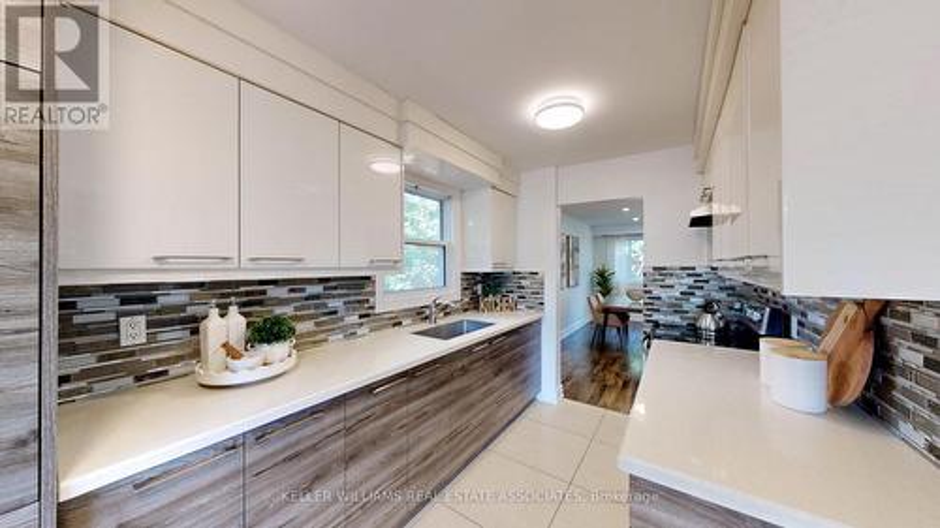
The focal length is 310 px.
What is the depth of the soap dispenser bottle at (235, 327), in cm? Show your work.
Edge pixels: (233, 298), (237, 349)
True span ~ 21.9 cm
Span in pixels = sqrt((237 - 233)**2 + (349 - 298)**2) = 51 px
Distance = focal length * true span / span in pixels = 310 * 21.9 / 51 = 133.1 cm
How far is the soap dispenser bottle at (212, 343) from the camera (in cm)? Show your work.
Edge pixels: (213, 304), (213, 372)
True span ~ 27.3 cm
Span in pixels = 372 - 304 = 68 px
Distance = focal length * true span / span in pixels = 310 * 27.3 / 68 = 124.5 cm
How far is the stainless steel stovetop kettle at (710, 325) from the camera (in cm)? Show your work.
Edge pixels: (714, 301), (704, 344)
True span ~ 31.9 cm
Span in pixels = sqrt((714 - 704)**2 + (344 - 301)**2) = 44 px
Distance = focal length * true span / span in pixels = 310 * 31.9 / 44 = 224.8 cm
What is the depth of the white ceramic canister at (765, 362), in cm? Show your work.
Edge pixels: (761, 383), (804, 343)
True span ~ 23.5 cm
Span in pixels = sqrt((804 - 761)**2 + (383 - 343)**2) = 59 px
Distance = focal length * true span / span in pixels = 310 * 23.5 / 59 = 123.5 cm
